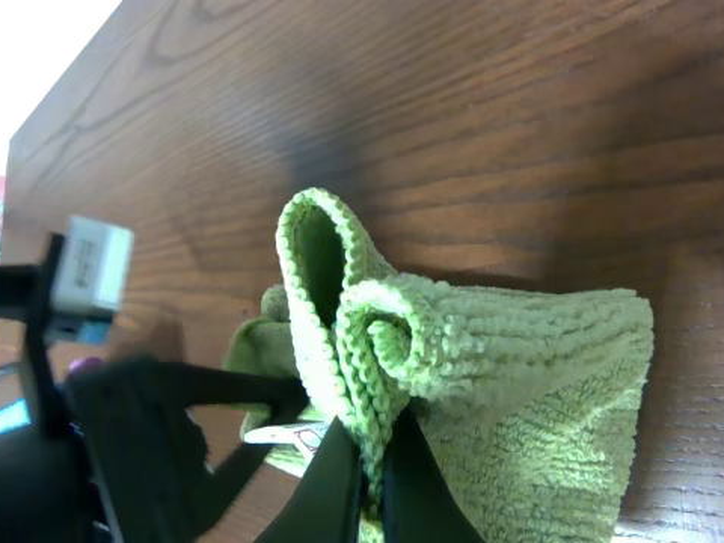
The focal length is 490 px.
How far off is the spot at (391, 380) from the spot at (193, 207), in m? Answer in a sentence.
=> The Euclidean distance from the spot at (193, 207) to the spot at (391, 380) measures 0.322 m.
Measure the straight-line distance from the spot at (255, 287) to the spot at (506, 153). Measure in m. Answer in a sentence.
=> The spot at (255, 287) and the spot at (506, 153) are 0.176 m apart.
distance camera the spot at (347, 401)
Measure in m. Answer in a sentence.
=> The estimated depth of the spot at (347, 401) from the camera is 0.082 m.
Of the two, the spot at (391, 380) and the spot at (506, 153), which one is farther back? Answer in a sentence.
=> From the camera's viewpoint, the farther of the spot at (391, 380) and the spot at (506, 153) is the spot at (506, 153).
